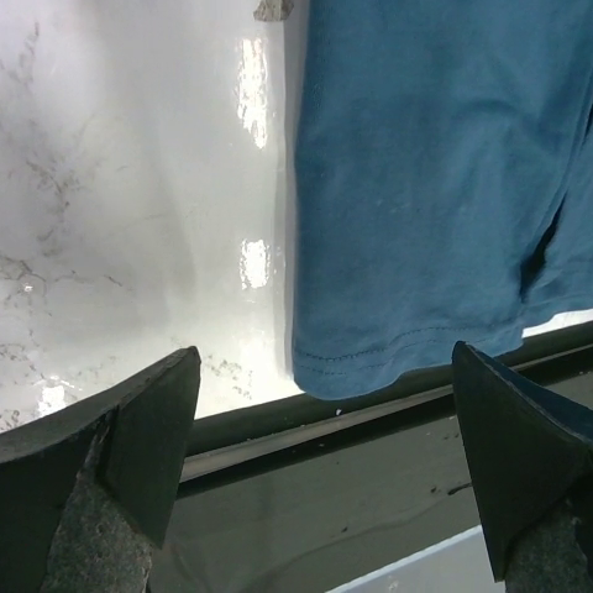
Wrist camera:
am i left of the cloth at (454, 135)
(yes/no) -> yes
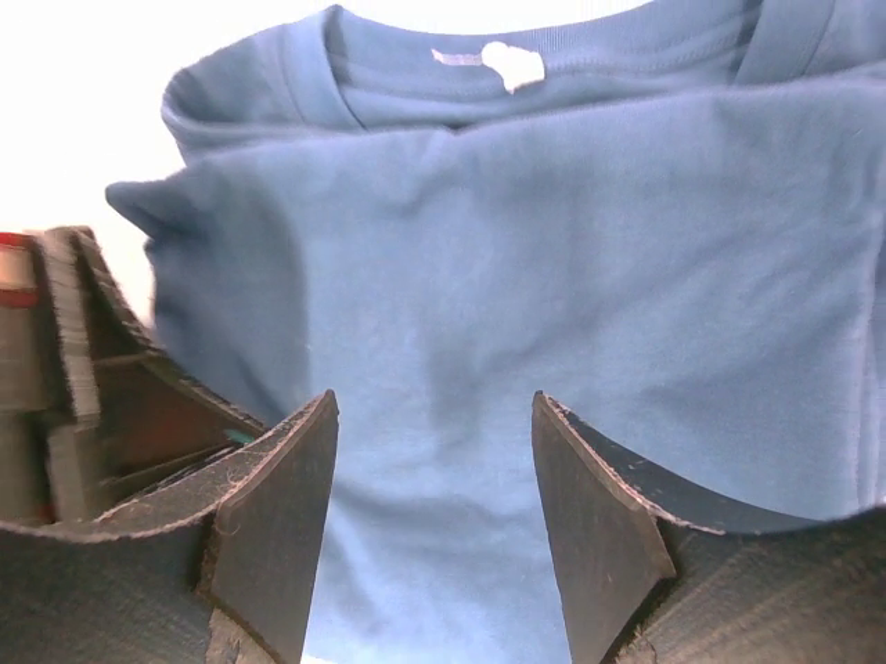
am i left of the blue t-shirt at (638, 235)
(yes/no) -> yes
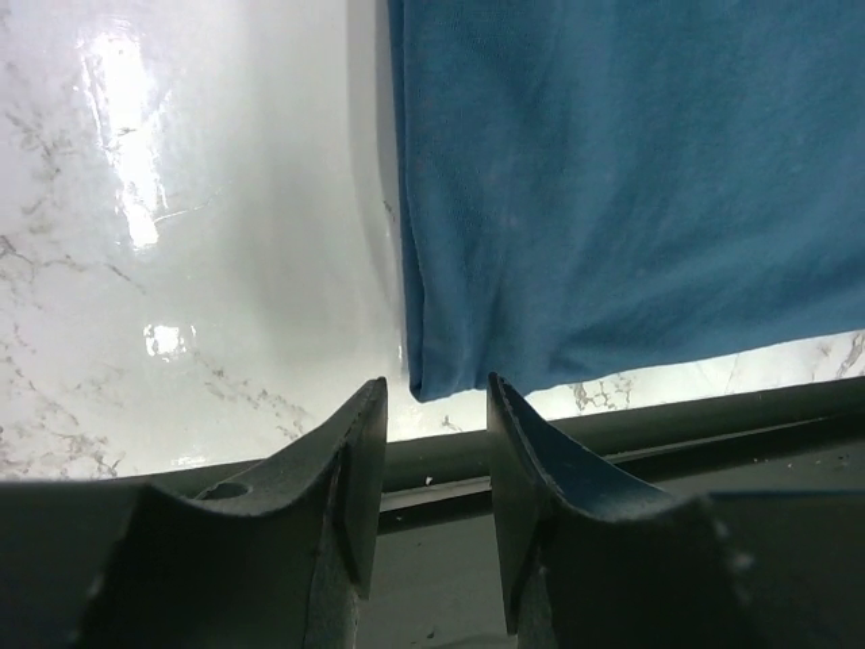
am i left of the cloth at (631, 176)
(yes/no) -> yes
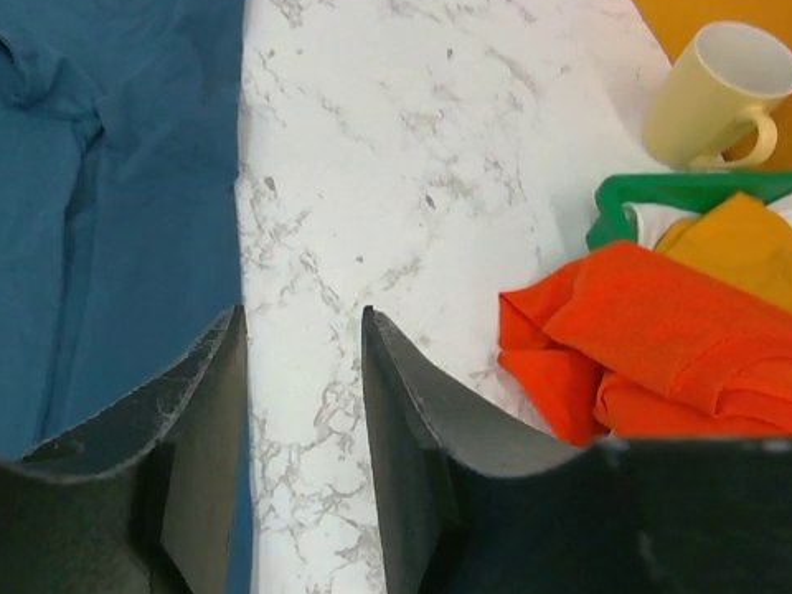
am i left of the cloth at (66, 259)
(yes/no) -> no
